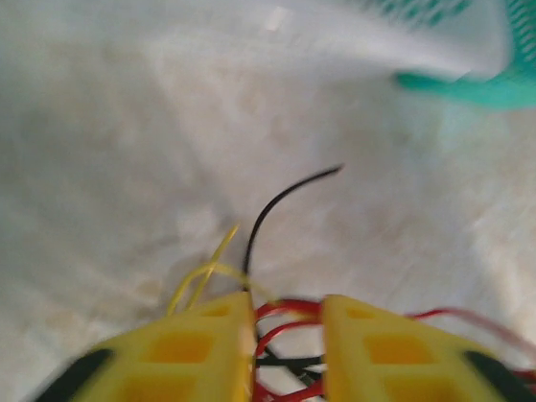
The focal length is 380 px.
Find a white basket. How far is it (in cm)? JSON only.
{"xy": [321, 6], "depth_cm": 11.9}
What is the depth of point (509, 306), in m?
0.36
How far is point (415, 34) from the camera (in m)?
0.15
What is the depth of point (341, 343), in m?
0.07
